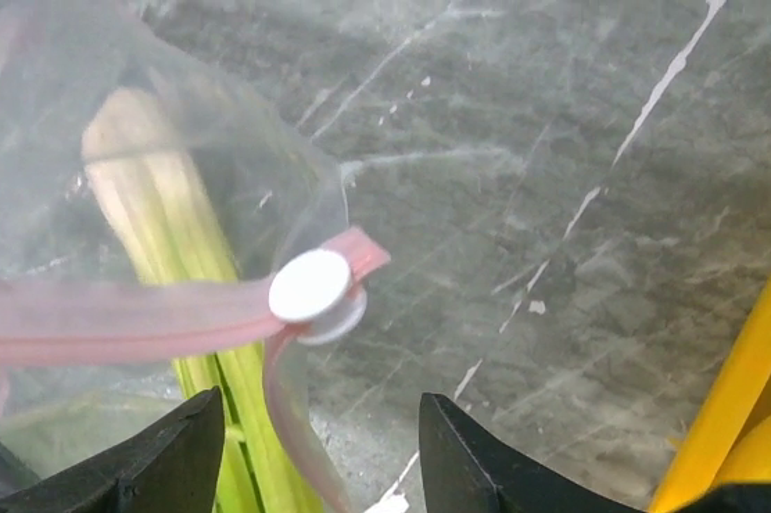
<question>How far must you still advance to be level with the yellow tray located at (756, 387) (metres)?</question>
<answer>About 0.042 metres</answer>
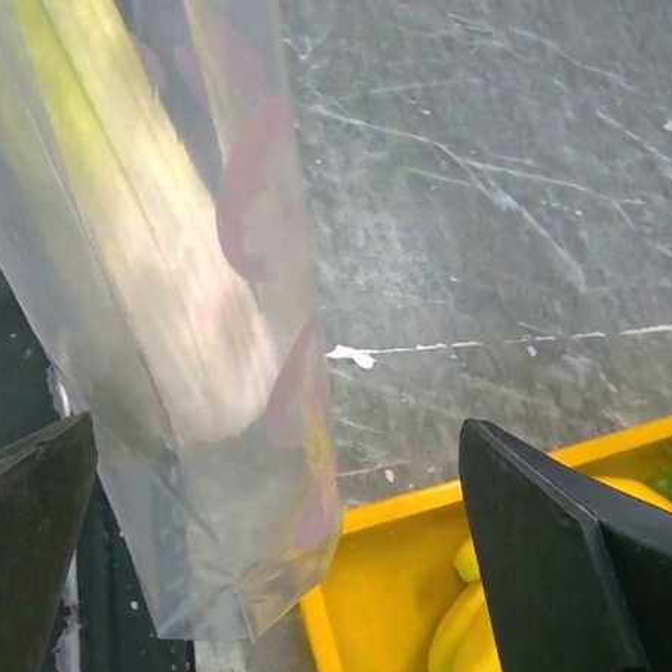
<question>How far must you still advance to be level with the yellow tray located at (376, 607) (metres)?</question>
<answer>About 0.053 metres</answer>
